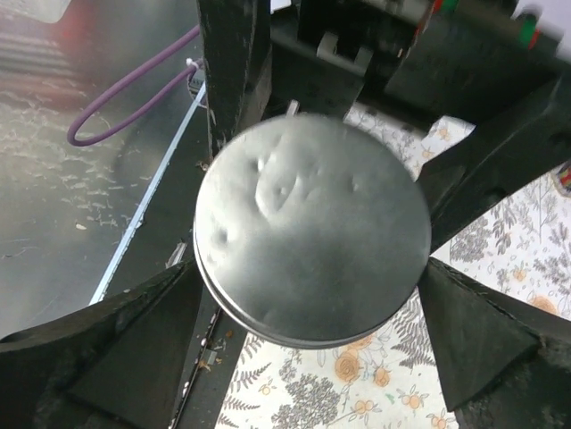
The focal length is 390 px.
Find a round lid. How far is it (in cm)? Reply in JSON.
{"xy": [313, 218], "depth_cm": 13.2}
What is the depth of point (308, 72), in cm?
16.2
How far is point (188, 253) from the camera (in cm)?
43.5
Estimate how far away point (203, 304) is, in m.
0.42
